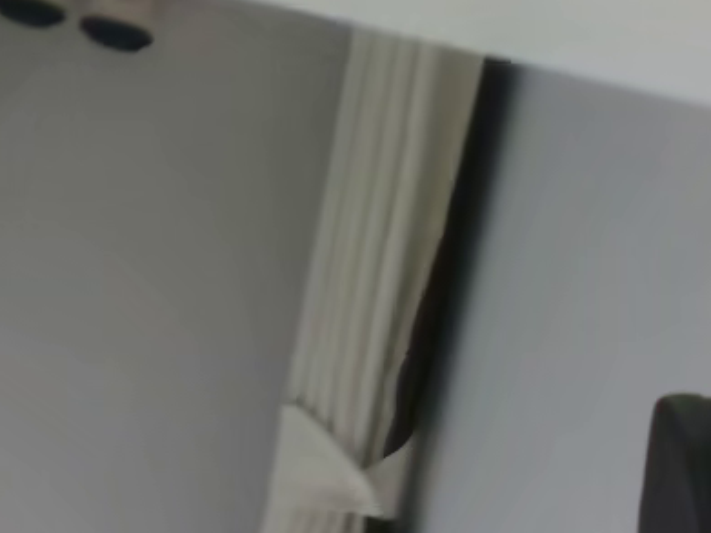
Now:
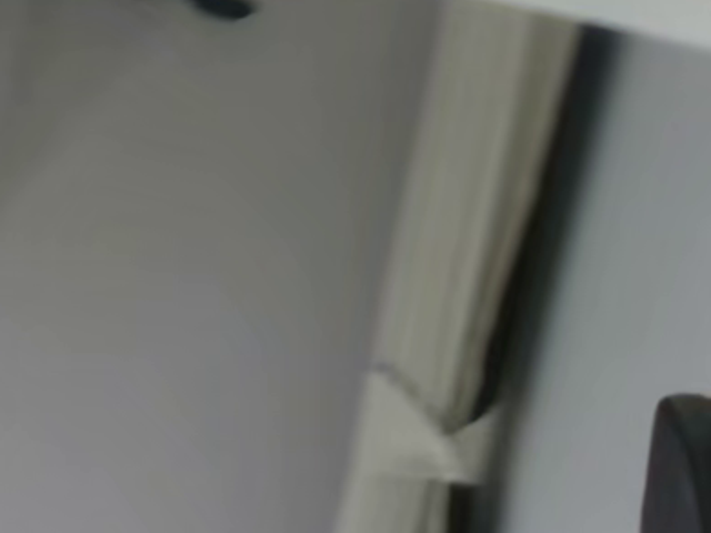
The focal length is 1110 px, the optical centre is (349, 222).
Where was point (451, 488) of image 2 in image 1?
[367, 523]
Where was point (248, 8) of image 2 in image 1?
[144, 39]
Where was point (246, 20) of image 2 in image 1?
[143, 52]
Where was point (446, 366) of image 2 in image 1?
[359, 399]
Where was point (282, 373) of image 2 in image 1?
[191, 411]
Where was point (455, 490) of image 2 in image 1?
[371, 525]
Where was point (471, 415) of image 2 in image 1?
[387, 449]
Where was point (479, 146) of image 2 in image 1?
[385, 174]
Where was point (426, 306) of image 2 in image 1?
[337, 338]
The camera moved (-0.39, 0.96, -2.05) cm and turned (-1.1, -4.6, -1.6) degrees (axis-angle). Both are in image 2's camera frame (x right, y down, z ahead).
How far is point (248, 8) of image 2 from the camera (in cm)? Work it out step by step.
In image 1: (144, 39)
Lens distortion: small
Without the rotation = (144, 39) rotated by (1.1, 4.6, 1.6) degrees = (240, 15)
Disparity in x = 240 - 248 = -8 px, too small to triangulate
Depth ≈ 131.3 cm
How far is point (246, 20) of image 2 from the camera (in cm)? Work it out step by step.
In image 1: (143, 52)
Lens distortion: small
Without the rotation = (143, 52) rotated by (1.1, 4.6, 1.6) degrees = (239, 28)
Disparity in y = 28 - 20 = 8 px, too small to triangulate
Depth ≈ 133.4 cm
